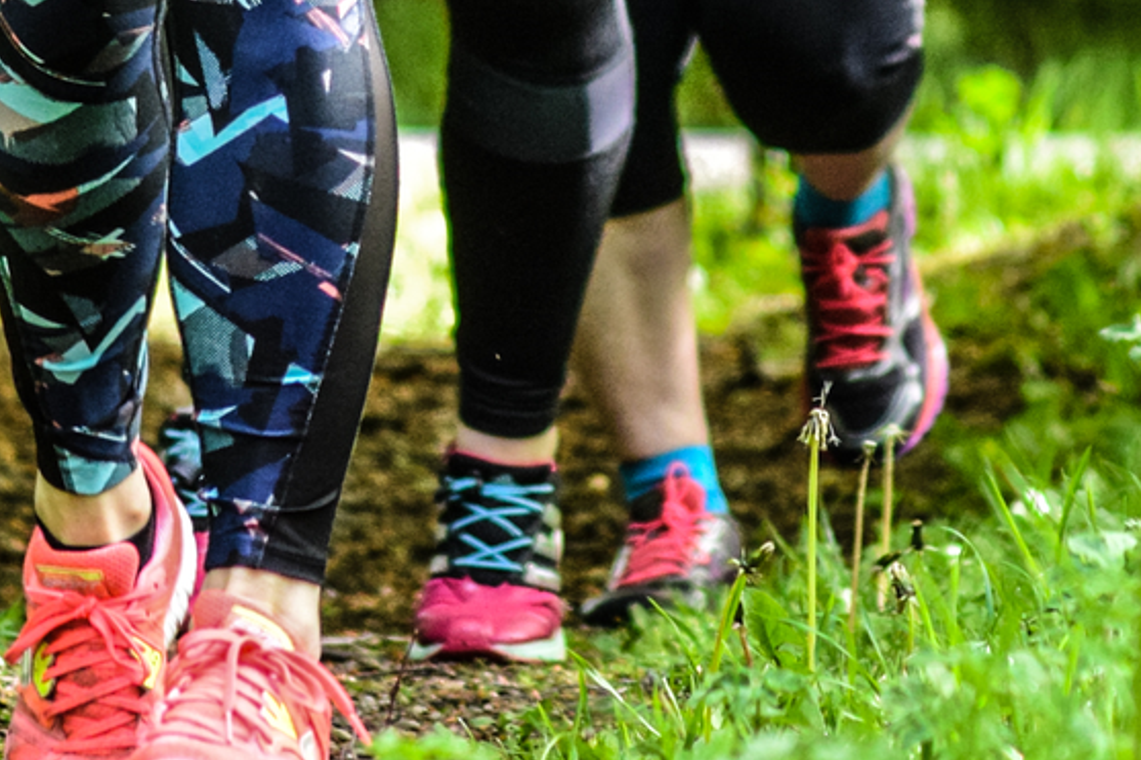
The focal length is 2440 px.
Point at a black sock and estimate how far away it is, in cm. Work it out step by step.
Position in the image: (134, 541)
Opposite edges: (44, 539), (152, 539)
Size in the image = 152 - 44 = 108 px
Physical size ≈ 5.9 cm
Distance from the camera = focal length × physical size / size in the image = 2440 × 5.9 / 108 = 133.3 cm
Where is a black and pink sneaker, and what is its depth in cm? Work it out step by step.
Position in the image: (871, 330)
Opposite edges: (881, 443), (890, 173)
Size in the image = √((890 - 881)² + (443 - 173)²) = 270 px
Physical size ≈ 19.6 cm
Distance from the camera = focal length × physical size / size in the image = 2440 × 19.6 / 270 = 177.1 cm
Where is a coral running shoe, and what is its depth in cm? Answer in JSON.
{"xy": [91, 662], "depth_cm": 127.5}
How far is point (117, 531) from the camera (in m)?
1.293
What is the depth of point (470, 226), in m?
1.522
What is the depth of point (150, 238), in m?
1.239
